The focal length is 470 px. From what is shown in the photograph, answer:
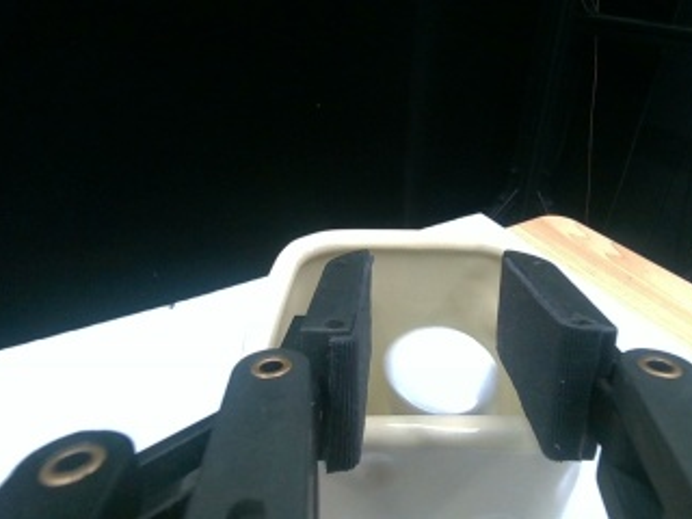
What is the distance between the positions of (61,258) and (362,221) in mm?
660

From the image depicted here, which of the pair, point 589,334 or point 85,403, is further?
point 85,403

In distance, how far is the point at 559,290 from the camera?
0.083m

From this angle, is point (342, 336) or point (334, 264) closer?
point (342, 336)

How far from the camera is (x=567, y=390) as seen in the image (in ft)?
0.237

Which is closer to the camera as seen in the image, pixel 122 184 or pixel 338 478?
pixel 338 478

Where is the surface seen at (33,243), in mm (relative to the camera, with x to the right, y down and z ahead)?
(-567, -30, 902)

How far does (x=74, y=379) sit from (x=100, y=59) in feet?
2.417

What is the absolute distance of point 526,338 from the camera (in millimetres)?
83

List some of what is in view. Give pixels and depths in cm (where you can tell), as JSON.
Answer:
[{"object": "cream container", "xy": [392, 238], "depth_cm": 16.1}, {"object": "white cup", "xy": [442, 375]}]

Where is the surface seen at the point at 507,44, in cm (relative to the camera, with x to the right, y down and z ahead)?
(41.1, -54.8, 116.1)

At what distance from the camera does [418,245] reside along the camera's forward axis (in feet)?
0.520

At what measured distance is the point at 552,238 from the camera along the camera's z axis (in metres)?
0.405

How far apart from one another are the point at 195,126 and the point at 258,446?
38.01 inches

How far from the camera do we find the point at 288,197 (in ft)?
3.617

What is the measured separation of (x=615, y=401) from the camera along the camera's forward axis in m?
0.066

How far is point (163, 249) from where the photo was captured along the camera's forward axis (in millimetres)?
1030

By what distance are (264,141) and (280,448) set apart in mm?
1007
